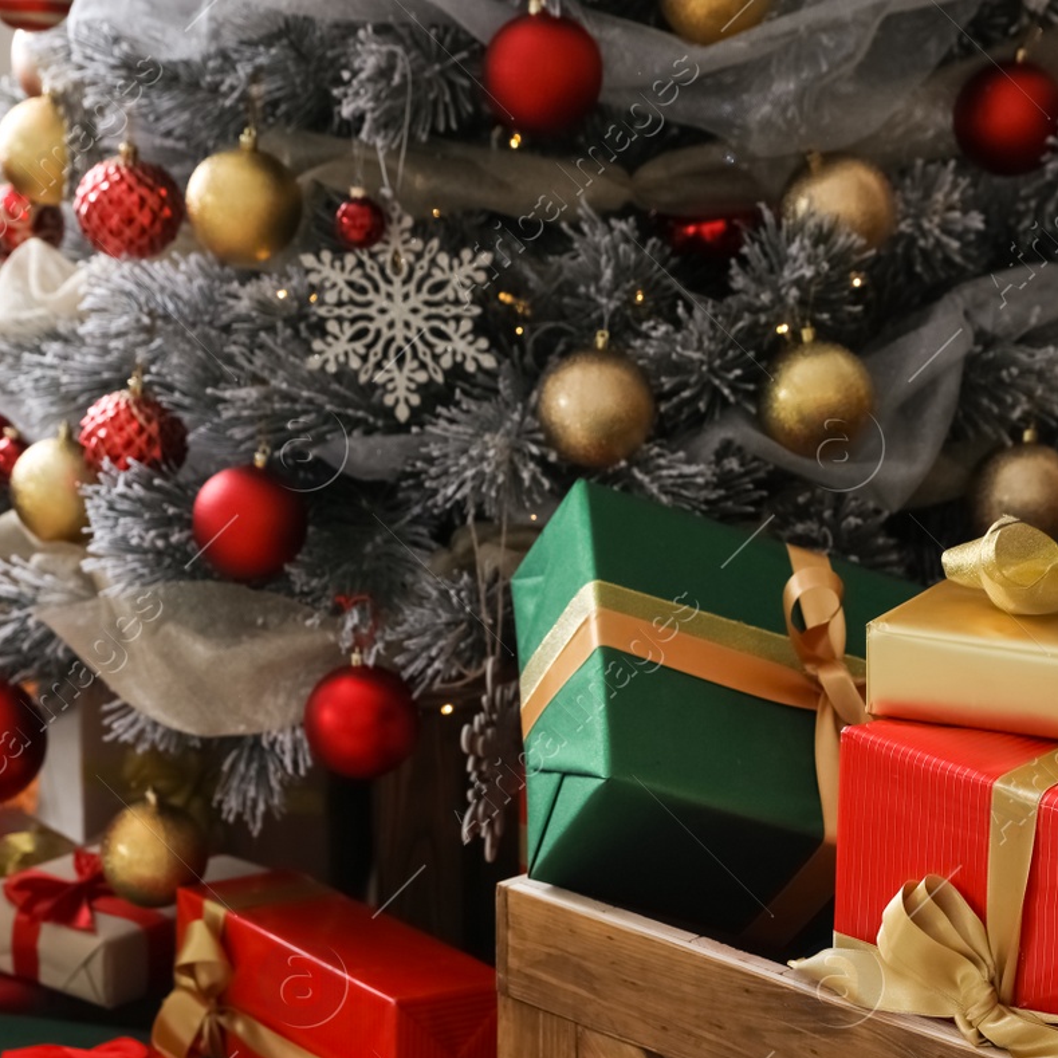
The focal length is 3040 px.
I need the width of the white snowflake ornament near x=398, y=314. No need to be exact. Write numbers in words.
ten centimetres
I need the width of the green gift box near x=684, y=711. No need to be exact. Write numbers in words.
twenty centimetres
How far is the white snowflake ornament near x=398, y=314 from me, looking through this camera? No need to be exact. Write numbers in words.
one hundred sixty centimetres
What distance is the green gift box near x=684, y=711 from the camera at? No need to be exact. Write numbers in words.
one hundred thirty-eight centimetres
